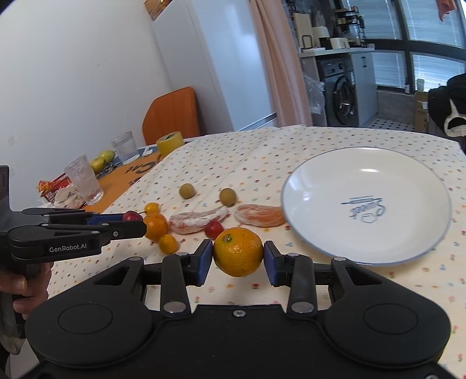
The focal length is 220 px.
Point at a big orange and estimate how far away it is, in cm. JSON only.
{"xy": [238, 251], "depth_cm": 13.0}
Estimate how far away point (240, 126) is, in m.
1.09
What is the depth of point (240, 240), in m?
0.14
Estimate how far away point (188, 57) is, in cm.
98.1
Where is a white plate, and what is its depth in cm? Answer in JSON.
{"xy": [414, 242], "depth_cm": 15.8}
